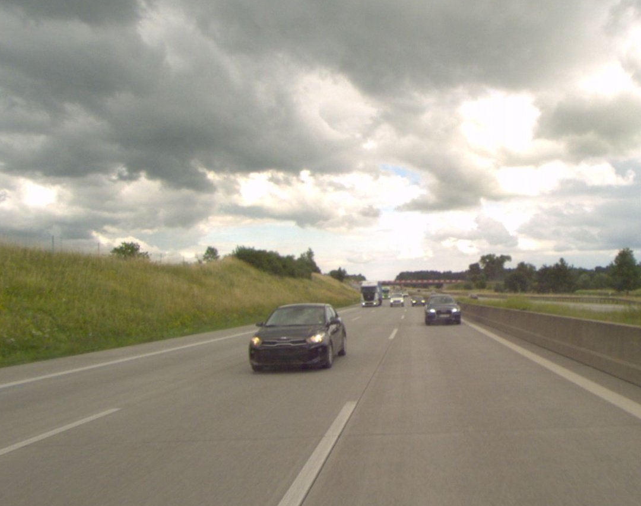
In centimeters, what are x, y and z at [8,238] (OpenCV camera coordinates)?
(-1741, -60, 3587)

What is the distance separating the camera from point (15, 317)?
25.1m

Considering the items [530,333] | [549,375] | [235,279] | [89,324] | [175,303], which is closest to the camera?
[549,375]

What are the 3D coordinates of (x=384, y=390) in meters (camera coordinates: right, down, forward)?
(1.21, 2.44, 9.42)

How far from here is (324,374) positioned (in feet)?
38.8

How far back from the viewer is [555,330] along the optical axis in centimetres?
1292

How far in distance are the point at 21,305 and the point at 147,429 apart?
71.2ft

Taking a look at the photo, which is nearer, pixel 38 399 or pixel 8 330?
pixel 38 399

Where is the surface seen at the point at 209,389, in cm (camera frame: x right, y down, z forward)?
(-197, 264, 1075)

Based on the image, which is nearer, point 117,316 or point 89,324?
point 89,324

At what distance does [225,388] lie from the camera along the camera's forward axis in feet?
35.4

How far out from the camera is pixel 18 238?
37122mm

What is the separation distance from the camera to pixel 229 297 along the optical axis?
5264cm

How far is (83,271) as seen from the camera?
3783cm

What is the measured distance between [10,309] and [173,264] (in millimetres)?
31182

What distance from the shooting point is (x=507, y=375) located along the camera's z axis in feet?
32.8

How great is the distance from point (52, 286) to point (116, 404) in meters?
24.0

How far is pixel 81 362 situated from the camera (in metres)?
17.4

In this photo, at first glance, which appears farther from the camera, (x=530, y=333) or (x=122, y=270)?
(x=122, y=270)

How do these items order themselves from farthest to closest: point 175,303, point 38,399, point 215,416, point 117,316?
1. point 175,303
2. point 117,316
3. point 38,399
4. point 215,416

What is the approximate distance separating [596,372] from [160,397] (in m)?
8.08

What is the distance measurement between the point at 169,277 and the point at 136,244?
19384 millimetres

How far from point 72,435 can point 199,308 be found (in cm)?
3471
